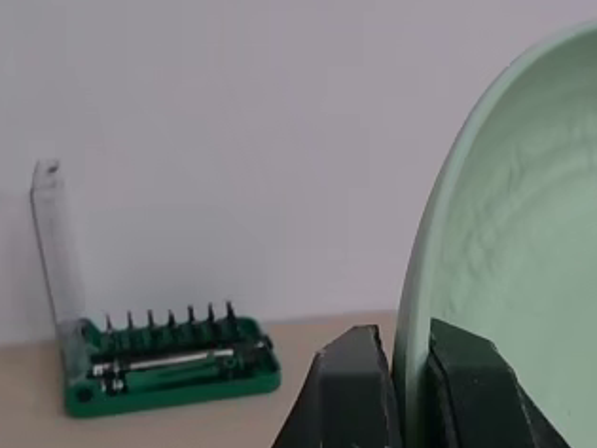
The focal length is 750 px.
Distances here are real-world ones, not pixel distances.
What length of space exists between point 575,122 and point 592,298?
36mm

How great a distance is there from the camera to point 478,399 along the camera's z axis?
73mm

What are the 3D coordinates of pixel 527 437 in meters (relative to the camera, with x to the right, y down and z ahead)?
(0.022, 0.020, 0.068)

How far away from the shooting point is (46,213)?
57.1cm

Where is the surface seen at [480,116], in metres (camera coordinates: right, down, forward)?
(0.031, -0.018, 0.127)

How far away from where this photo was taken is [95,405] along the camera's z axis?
1.694ft

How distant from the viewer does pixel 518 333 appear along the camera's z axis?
0.420 feet

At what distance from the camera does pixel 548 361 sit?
0.13m

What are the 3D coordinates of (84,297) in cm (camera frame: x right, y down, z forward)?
(-17.5, 6.0, 61.9)

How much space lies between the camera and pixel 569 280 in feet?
0.46

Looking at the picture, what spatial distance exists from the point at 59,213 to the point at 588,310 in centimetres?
50.2

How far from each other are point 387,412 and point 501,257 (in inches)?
2.65

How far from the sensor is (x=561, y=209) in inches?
5.68

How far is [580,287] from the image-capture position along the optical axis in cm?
14.0

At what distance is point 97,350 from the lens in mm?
569

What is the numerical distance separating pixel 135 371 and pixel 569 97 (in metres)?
0.45
